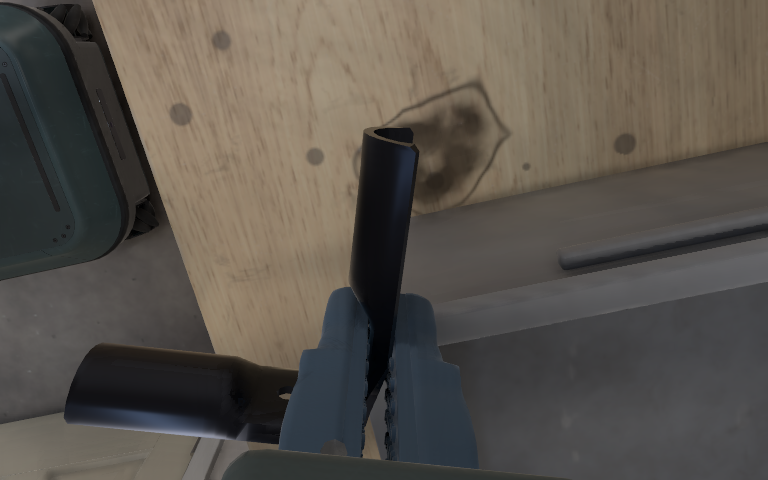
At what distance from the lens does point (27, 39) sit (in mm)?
990

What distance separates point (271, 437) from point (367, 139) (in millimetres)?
77

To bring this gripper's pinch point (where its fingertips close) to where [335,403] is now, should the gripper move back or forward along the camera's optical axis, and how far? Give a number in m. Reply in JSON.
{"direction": "back", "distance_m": 0.059}

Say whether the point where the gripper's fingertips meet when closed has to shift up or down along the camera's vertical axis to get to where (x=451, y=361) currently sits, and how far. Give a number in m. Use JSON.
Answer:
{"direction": "down", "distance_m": 0.064}

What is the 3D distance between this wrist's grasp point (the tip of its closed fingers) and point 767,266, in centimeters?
14.3

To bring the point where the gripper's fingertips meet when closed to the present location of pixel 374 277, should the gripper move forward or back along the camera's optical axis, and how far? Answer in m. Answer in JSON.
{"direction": "back", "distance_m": 0.032}

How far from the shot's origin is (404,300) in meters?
0.16

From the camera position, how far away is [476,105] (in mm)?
366

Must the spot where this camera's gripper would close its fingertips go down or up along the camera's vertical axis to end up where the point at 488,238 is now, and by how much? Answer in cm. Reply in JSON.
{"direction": "up", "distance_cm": 2.3}

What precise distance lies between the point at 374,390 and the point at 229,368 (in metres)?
0.04

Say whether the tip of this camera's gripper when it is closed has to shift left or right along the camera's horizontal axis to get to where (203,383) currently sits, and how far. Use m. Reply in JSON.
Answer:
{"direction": "left", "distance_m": 0.045}

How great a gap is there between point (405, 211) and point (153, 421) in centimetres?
8.2

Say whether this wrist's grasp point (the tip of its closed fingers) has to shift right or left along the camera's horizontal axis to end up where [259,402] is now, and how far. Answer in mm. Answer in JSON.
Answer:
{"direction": "left", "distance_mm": 31}

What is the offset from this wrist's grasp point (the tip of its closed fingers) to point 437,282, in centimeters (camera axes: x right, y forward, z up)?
(2.6, 10.2, 0.3)

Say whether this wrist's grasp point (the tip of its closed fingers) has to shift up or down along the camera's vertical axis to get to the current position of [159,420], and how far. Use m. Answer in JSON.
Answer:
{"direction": "down", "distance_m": 0.023}

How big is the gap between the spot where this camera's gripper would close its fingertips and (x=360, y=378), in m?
0.05

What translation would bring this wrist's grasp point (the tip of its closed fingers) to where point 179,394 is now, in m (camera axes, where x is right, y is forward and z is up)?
(-0.050, -0.020, -0.017)

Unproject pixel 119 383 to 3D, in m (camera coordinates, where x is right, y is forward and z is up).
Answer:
(-0.067, 0.148, -0.036)

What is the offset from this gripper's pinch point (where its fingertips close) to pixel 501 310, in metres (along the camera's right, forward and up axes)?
(0.044, 0.045, -0.003)

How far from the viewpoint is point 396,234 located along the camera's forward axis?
129 mm
